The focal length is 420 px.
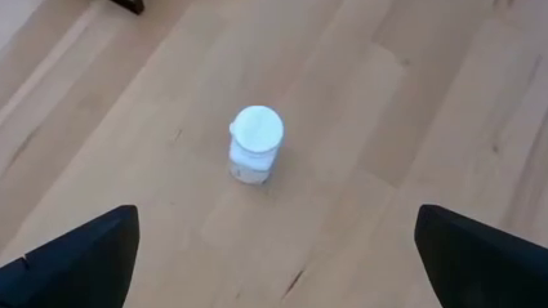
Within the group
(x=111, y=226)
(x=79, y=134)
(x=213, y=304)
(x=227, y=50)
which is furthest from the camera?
(x=227, y=50)

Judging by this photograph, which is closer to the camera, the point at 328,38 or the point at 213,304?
the point at 213,304

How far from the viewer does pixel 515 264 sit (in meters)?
0.076

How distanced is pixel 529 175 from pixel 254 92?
0.279m

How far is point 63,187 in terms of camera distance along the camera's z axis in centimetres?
38.1

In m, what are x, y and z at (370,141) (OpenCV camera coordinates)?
(0.094, -0.013, 0.420)

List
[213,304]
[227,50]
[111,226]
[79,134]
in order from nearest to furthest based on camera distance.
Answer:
1. [111,226]
2. [213,304]
3. [79,134]
4. [227,50]

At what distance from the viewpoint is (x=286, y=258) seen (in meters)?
0.379

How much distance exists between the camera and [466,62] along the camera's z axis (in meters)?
0.456

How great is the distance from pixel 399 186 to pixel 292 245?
118mm

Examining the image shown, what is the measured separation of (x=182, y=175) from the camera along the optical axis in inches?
15.52

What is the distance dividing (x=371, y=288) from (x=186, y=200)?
0.185 m

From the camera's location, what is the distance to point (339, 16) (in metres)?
0.462

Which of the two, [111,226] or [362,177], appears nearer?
[111,226]

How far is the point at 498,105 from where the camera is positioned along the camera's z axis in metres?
0.444

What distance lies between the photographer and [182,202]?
38.6 centimetres

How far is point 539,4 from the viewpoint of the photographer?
0.486 m

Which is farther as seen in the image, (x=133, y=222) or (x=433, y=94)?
(x=433, y=94)

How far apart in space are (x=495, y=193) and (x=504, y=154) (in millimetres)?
43

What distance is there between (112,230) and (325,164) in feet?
1.091

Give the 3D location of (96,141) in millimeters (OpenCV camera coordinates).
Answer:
(-176, -13, 397)

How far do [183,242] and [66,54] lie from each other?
0.236 m

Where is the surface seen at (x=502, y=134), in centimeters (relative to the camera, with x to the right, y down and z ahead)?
(22.5, -1.9, 43.4)
